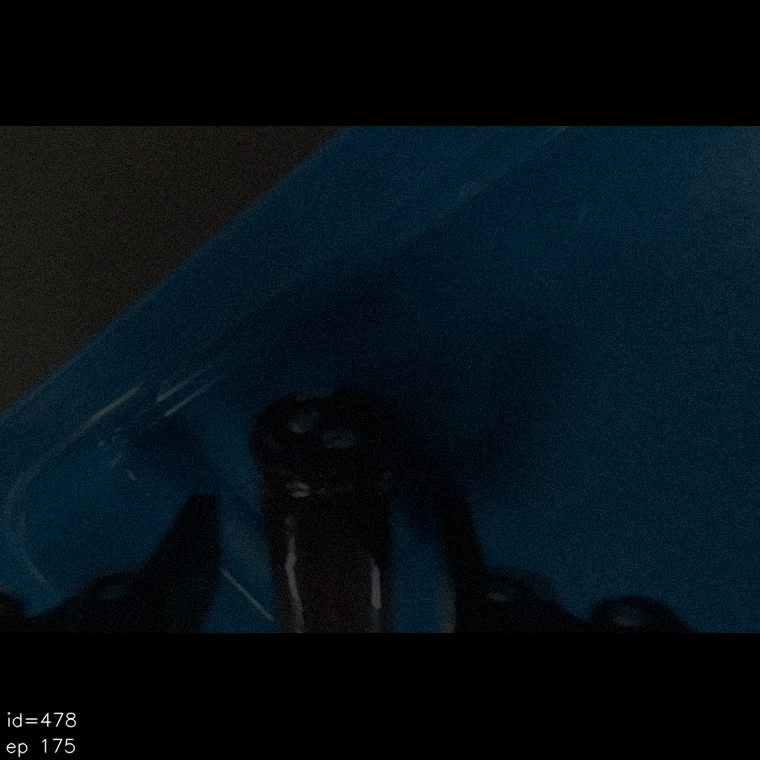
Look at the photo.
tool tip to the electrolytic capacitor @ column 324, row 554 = 4.5 cm
